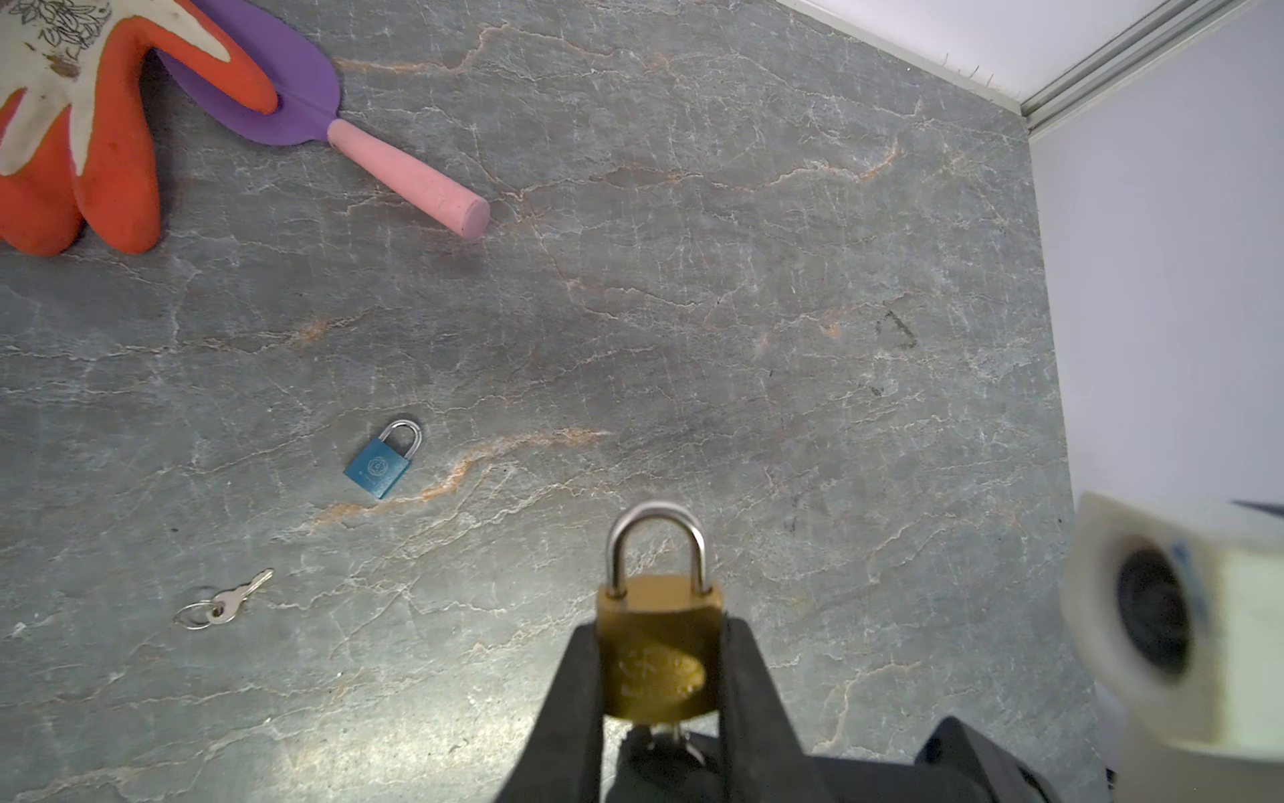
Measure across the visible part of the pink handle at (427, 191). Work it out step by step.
Actual span ≈ 10.6 cm
Edges: (327, 132), (486, 226)
Apparent span = √((486 − 327)² + (226 − 132)²) = 185 px
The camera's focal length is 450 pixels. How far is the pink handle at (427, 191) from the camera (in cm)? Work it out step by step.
Distance from the camera = focal length × actual span ÷ apparent span = 450 × 10.6 ÷ 185 = 25.8 cm
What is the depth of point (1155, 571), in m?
0.07
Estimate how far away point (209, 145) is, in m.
0.26
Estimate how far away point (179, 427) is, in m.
0.24
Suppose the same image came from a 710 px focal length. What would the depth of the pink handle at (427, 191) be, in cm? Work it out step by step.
Distance from the camera = focal length × actual span ÷ apparent span = 710 × 10.6 ÷ 185 = 40.7 cm
